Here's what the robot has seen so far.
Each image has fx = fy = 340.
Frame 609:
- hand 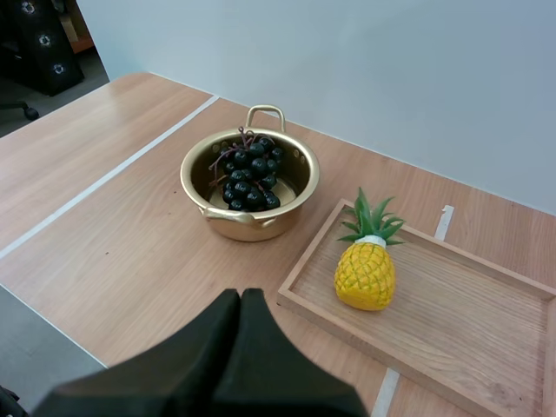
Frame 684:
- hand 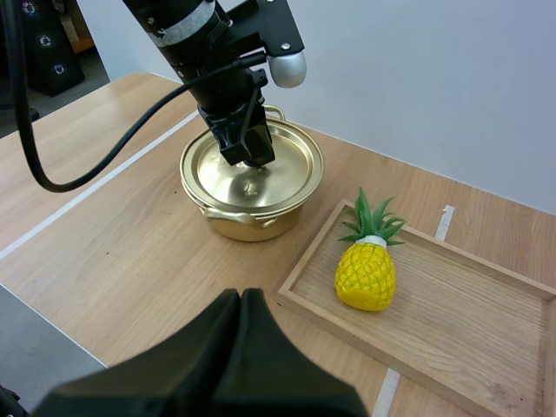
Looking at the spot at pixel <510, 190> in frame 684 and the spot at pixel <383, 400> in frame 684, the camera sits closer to the spot at pixel <383, 400> in frame 684.
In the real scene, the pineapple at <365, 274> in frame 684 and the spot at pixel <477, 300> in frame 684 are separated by 0.146 m, point to point.
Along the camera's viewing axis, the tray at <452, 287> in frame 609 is 0.370 m out.
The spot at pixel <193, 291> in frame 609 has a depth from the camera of 0.370 m.
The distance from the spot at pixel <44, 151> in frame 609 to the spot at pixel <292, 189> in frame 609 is 0.399 m.
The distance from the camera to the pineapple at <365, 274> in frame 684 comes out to 0.314 m.
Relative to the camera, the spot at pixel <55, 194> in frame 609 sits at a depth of 0.465 m.
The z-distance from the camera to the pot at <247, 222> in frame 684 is 0.340 m.
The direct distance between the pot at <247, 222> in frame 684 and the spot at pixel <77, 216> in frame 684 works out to 0.254 m.
